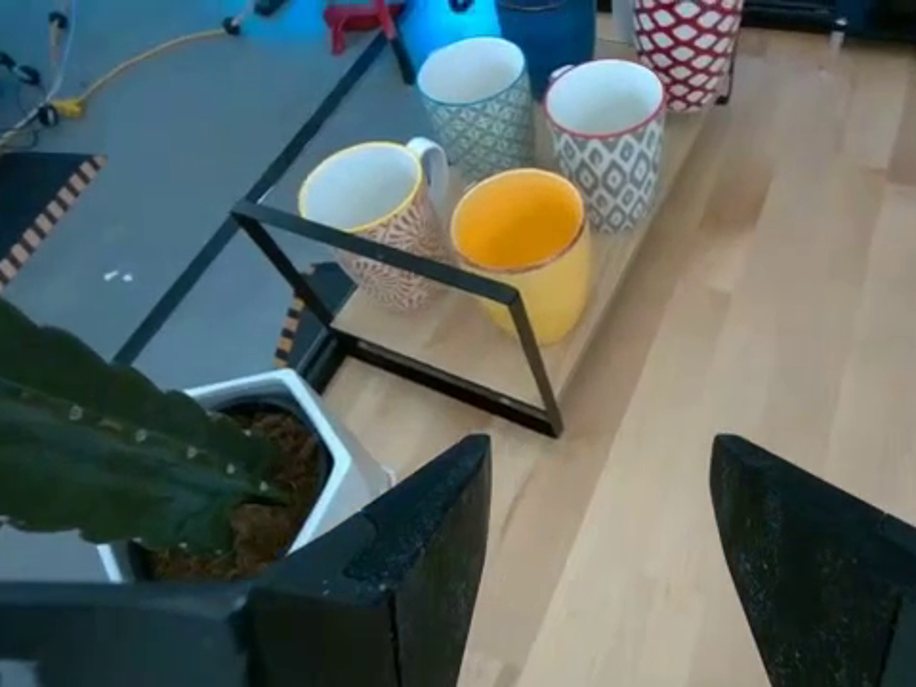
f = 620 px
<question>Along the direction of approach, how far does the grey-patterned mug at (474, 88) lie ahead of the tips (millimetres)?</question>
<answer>Approximately 424 mm.</answer>
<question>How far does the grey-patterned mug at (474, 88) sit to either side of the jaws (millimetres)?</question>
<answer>Left: 64 mm.</answer>
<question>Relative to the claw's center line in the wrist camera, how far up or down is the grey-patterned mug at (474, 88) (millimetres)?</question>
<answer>Up: 83 mm.</answer>
